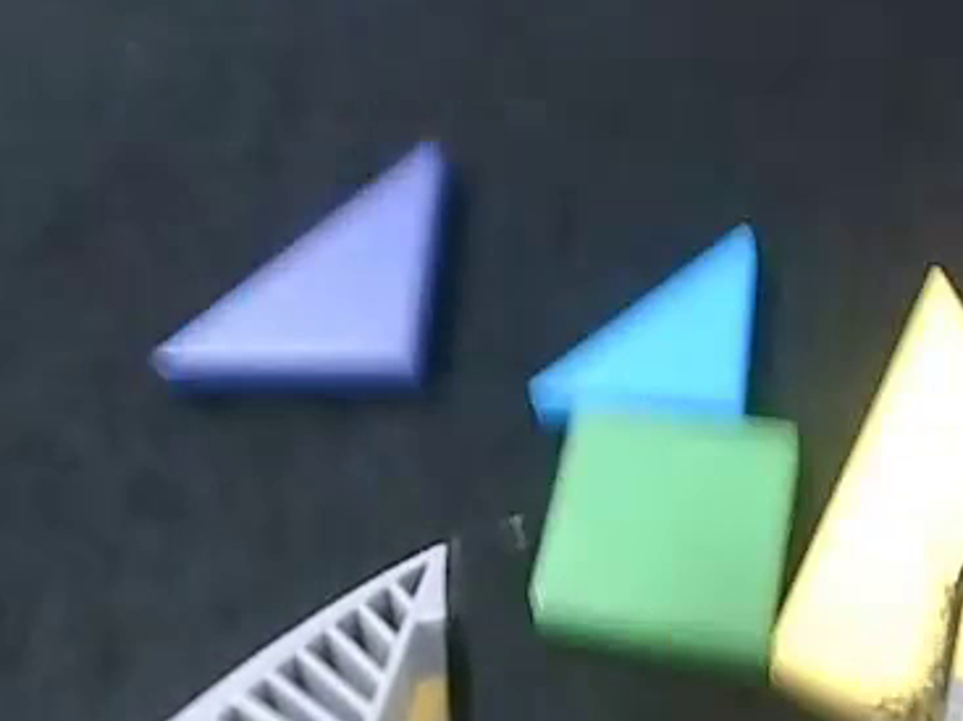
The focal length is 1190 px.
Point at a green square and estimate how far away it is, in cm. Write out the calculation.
Pixel: (665, 536)
Edge pixels: (549, 510), (782, 550)
Span in the image = sqrt((782 - 549)^2 + (550 - 510)^2) = 236 px
Real span ≈ 3.5 cm
Distance = focal length * real span / span in the image = 1190 * 3.5 / 236 = 17.6 cm
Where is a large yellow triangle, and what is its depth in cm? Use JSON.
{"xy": [951, 470], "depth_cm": 17.5}
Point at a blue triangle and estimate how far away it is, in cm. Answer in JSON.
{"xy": [331, 315], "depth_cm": 20.8}
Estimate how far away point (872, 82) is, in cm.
22.3
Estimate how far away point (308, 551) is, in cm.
19.6
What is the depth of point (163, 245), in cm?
23.0
